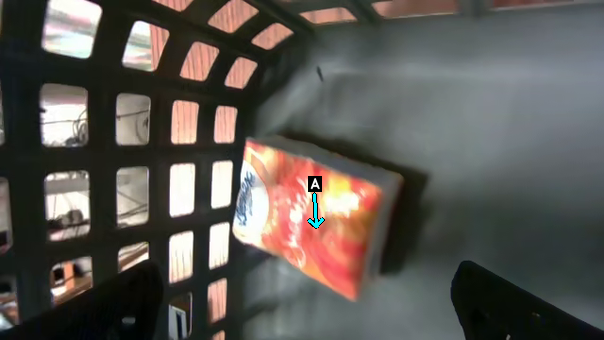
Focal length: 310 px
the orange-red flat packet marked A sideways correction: 0.6 centimeters right.
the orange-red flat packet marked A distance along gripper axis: 3.5 centimeters.
